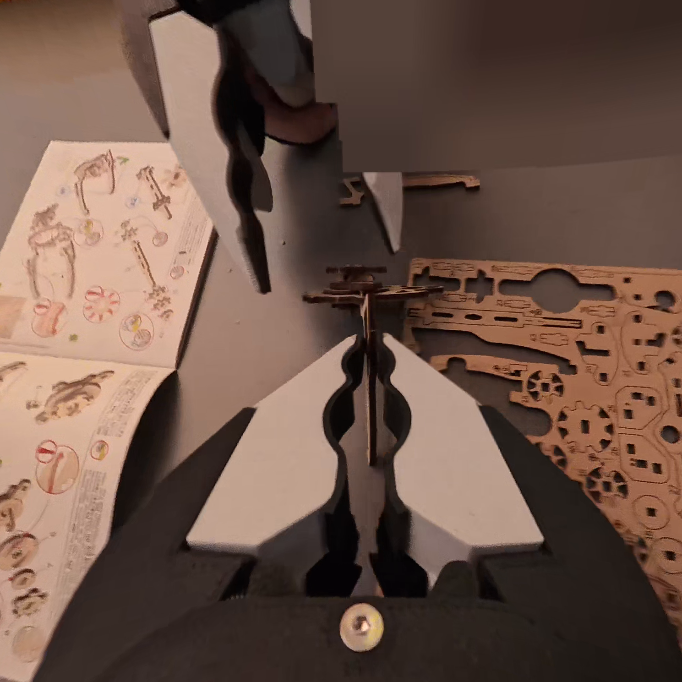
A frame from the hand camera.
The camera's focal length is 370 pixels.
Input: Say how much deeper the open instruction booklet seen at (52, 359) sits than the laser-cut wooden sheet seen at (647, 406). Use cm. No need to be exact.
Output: Around 7 cm.
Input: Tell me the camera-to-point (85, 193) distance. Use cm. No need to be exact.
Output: Around 27 cm.
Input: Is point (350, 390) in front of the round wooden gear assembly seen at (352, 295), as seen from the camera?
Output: Yes.
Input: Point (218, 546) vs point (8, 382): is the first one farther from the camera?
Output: No.
